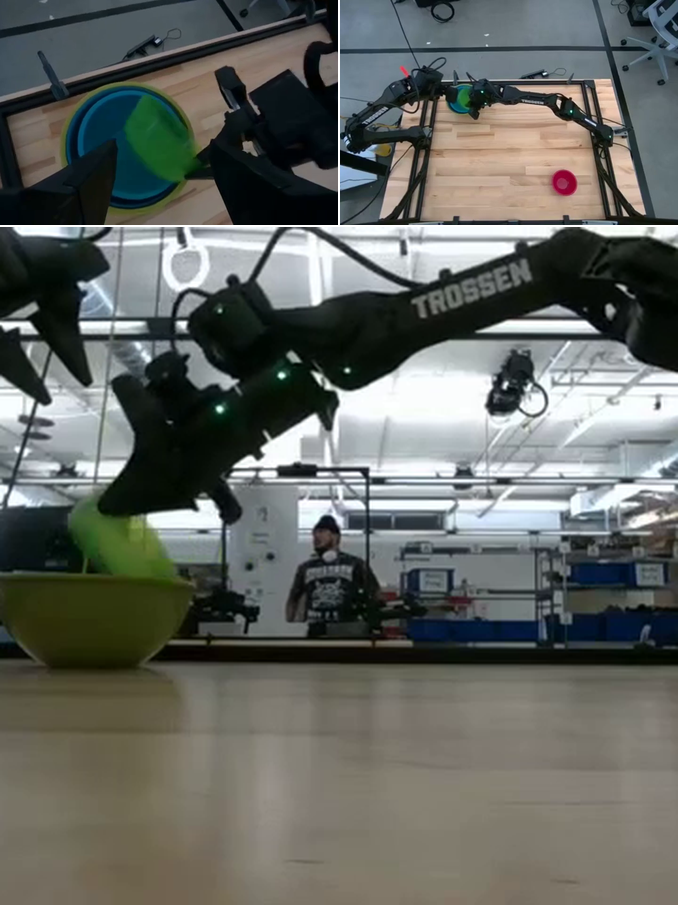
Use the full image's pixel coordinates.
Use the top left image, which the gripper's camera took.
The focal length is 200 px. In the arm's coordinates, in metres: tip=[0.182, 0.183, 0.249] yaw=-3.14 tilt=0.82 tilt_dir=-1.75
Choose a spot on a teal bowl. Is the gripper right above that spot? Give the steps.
Teal bowl: pixel (133, 167)
Where the gripper would land: (131, 187)
Error right in the image ~ 0.001 m
Error up in the image ~ 0.026 m
Image right, in the arm's axes = (cos(yaw), sin(yaw)) = (cos(-3.14), sin(-3.14)) = (-1.000, -0.002)
Image up, in the arm's axes = (-sin(yaw), cos(yaw)) = (0.002, -1.000)
Move = error right * image right + error up * image up = 0.001 * (-1.000, -0.002) + 0.026 * (0.002, -1.000) = (-0.001, -0.026) m
Target = tip + move = (0.182, 0.183) + (-0.001, -0.026) = (0.181, 0.157) m
Length of the move = sqrt((-0.001)**2 + (-0.026)**2) = 0.026 m
Lined up (within 0.02 m)? 0.026 >= 0.02, so no
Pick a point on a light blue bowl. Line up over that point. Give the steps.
Light blue bowl: pixel (105, 125)
Where the gripper would land: (131, 187)
Error right in the image ~ -0.040 m
Error up in the image ~ 0.083 m
Image right, in the arm's axes = (cos(yaw), sin(yaw)) = (cos(-3.14), sin(-3.14)) = (-1.000, -0.002)
Image up, in the arm's axes = (-sin(yaw), cos(yaw)) = (0.002, -1.000)
Move = error right * image right + error up * image up = -0.040 * (-1.000, -0.002) + 0.083 * (0.002, -1.000) = (0.040, -0.083) m
Target = tip + move = (0.182, 0.183) + (0.040, -0.083) = (0.222, 0.100) m
Length of the move = sqrt(0.040**2 + (-0.083)**2) = 0.092 m
Lined up before the move (within 0.02 m)? 0.092 >= 0.02, so no
